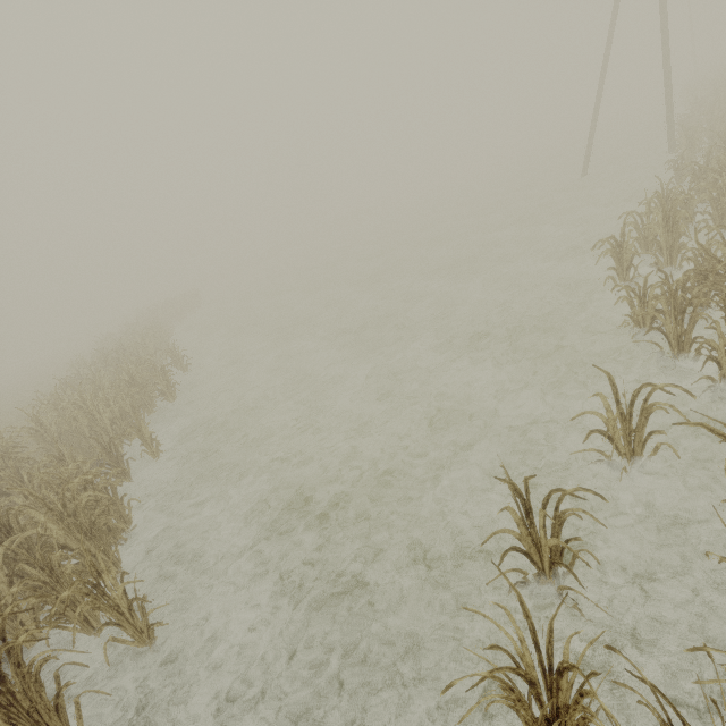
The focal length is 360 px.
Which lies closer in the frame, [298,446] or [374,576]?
[374,576]

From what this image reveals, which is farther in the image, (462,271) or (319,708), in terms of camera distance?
(462,271)

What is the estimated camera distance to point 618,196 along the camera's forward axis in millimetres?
15727

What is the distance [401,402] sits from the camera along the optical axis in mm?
7840

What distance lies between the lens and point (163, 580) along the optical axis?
213 inches

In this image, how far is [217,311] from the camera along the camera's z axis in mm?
30469

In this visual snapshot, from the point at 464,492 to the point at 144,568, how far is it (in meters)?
5.11

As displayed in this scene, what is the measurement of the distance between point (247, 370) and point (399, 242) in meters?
17.6

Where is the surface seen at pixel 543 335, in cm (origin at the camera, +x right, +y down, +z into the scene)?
(400, -61, 803)

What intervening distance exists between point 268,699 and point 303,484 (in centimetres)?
312

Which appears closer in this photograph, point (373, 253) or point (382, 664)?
point (382, 664)

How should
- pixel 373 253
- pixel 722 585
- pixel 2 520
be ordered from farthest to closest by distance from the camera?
pixel 373 253, pixel 2 520, pixel 722 585

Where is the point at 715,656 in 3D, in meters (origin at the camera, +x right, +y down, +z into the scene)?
(2.76, 2.30, 2.85)

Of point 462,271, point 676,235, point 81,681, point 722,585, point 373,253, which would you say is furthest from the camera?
point 373,253

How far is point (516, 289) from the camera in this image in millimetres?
10914

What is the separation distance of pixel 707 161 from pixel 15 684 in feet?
52.0

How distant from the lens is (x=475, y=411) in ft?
21.7

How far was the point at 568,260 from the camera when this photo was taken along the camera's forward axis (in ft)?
37.4

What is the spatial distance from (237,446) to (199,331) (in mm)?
18679

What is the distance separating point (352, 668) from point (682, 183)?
16.3 m

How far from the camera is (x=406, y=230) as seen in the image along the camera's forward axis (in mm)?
31438

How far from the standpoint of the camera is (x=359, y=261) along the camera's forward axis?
2592cm
